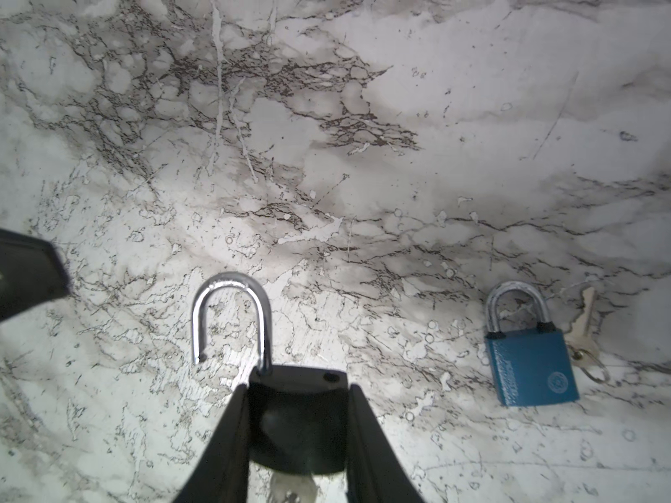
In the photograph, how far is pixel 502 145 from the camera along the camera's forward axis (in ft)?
0.609

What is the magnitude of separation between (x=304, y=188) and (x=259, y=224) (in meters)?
0.041

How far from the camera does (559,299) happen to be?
18.0 cm

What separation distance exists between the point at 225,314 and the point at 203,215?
73 mm

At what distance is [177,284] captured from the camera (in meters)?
0.207

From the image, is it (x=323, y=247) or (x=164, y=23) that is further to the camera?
(x=164, y=23)

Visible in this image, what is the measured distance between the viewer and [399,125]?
0.193 meters

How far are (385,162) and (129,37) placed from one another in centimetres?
24.7

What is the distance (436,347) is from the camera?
186 millimetres

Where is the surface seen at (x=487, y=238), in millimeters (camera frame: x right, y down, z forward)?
(92, -8, 185)

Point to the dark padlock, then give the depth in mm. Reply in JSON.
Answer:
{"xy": [296, 418], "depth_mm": 83}

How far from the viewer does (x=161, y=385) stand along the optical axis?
8.09 inches

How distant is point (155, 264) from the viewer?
0.210 meters

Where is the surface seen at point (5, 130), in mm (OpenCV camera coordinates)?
(-323, -111, 235)

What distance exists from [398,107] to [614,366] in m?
0.188

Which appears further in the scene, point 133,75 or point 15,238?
point 133,75

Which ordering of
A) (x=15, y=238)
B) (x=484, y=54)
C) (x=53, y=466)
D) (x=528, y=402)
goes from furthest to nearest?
(x=53, y=466)
(x=484, y=54)
(x=528, y=402)
(x=15, y=238)

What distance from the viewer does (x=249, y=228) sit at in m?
0.202
